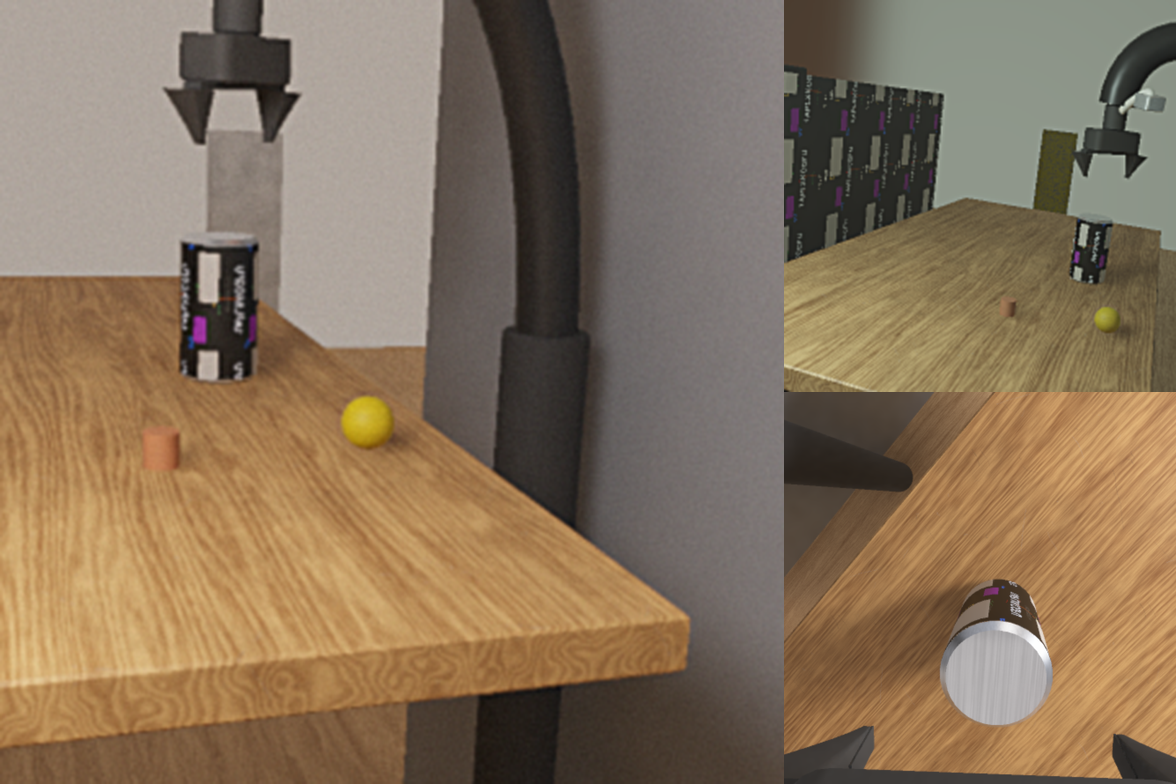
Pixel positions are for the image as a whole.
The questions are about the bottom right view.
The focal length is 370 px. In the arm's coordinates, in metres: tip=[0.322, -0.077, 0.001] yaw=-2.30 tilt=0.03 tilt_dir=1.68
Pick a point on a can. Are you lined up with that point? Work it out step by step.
Can: pixel (996, 657)
Where the gripper would land: (996, 654)
Gap right in the picture ≈ 0.000 m
Gap up in the picture ≈ -0.001 m
Picture right, in the arm's axes = (cos(yaw), sin(yaw)) = (cos(-2.30), sin(-2.30)) = (-0.666, -0.746)
Picture up, in the arm's axes = (-sin(yaw), cos(yaw)) = (0.746, -0.666)
Move = gap right × picture right + gap up × picture up = 0.000 × (-0.666, -0.746) + (-0.001) × (0.746, -0.666) = (-0.001, 0.001) m
New position = tip + move = (0.322, -0.077) + (-0.001, 0.001) = (0.321, -0.076) m
Distance to move = √((-0.001)² + 0.001²) = 0.001 m
Lined up (within 0.02 m)? 0.001 < 0.02, so yes
